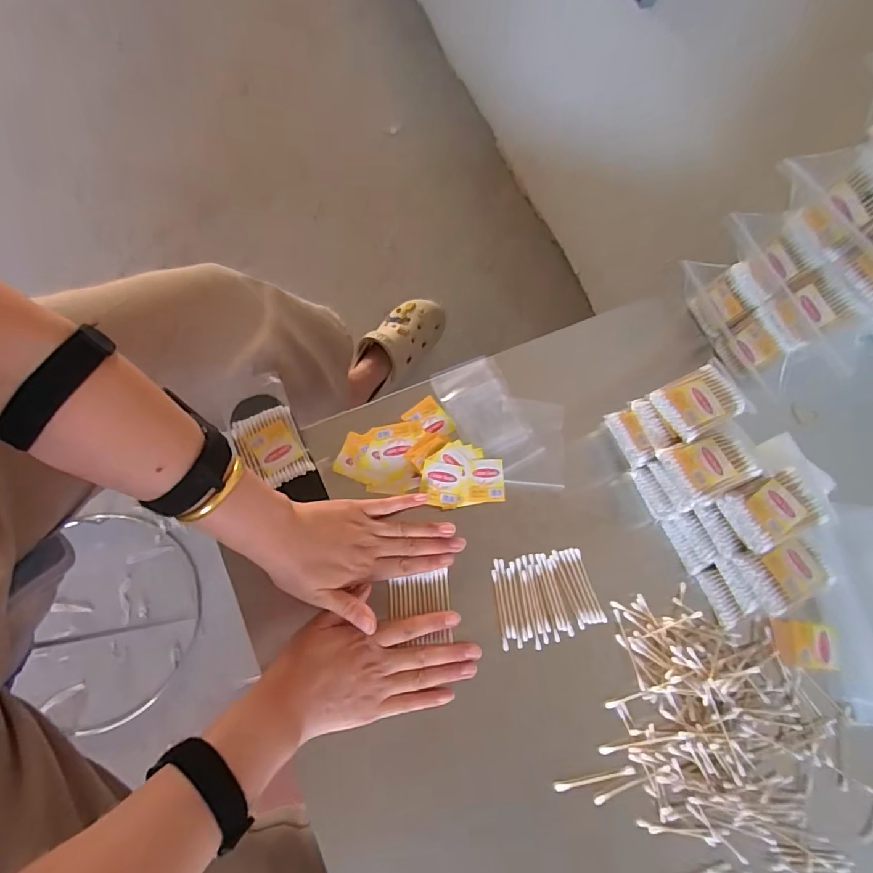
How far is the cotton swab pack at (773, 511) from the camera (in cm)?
44.0
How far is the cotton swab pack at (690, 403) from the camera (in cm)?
46.0
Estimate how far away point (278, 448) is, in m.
0.471
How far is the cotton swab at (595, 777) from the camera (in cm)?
42.3
